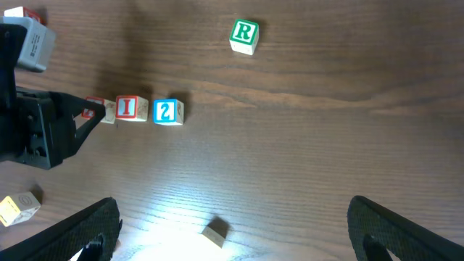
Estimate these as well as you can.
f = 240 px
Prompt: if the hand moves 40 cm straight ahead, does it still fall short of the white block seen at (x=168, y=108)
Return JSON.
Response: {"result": false}

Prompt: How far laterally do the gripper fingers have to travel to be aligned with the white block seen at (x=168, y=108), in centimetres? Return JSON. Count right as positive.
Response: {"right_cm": -7.7}

